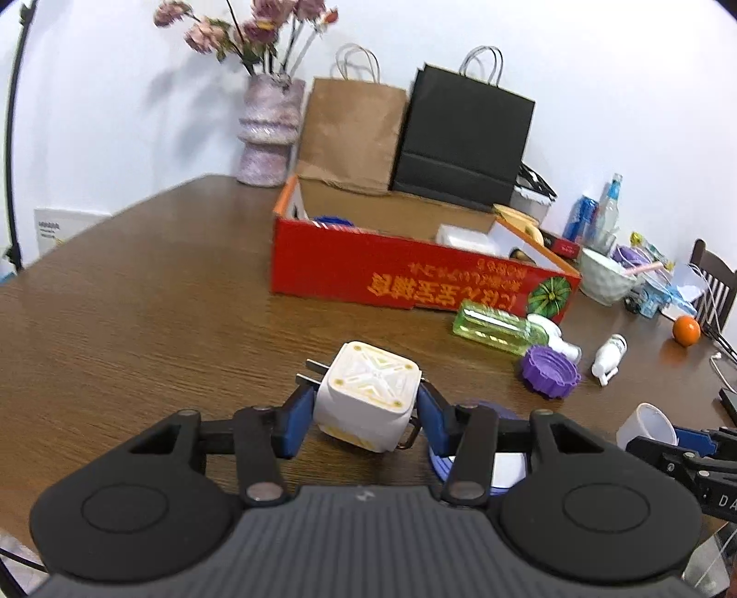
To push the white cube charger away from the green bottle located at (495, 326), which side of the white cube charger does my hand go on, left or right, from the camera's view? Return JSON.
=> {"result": "right"}
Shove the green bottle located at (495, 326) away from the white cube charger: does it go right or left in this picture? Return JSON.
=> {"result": "right"}
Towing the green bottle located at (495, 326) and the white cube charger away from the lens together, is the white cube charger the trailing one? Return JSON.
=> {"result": "yes"}
